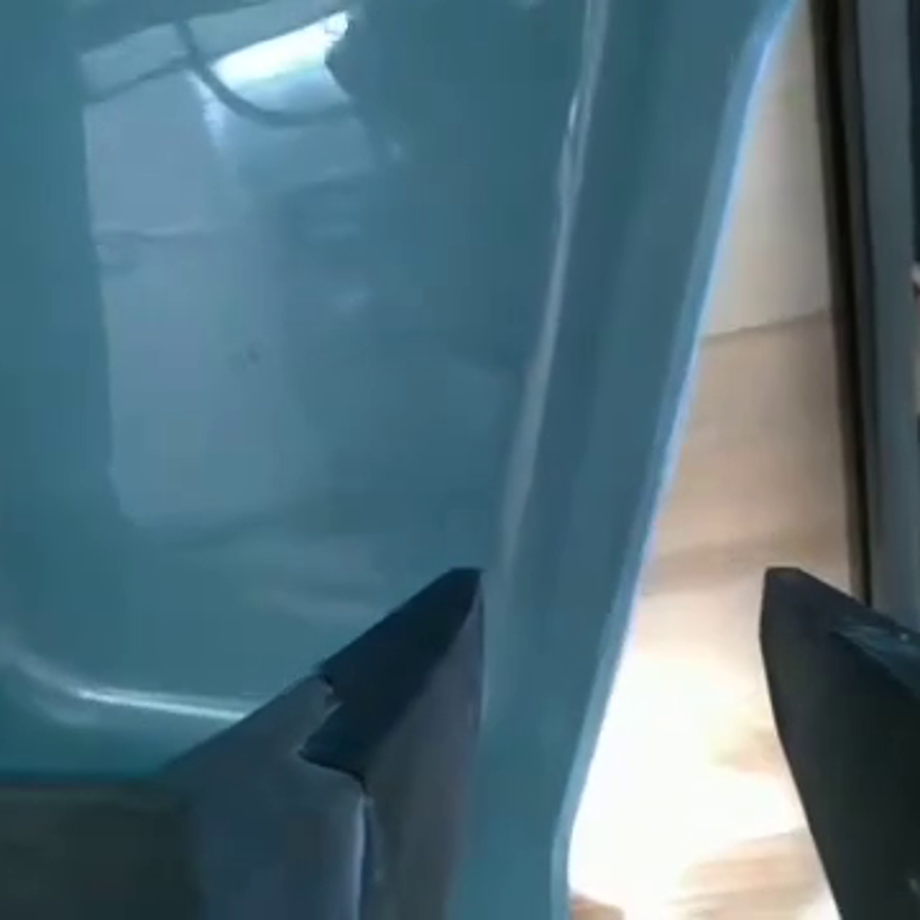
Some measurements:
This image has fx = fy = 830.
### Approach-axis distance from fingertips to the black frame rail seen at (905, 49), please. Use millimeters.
Looks like 40mm.

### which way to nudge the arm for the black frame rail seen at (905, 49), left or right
The answer is right.

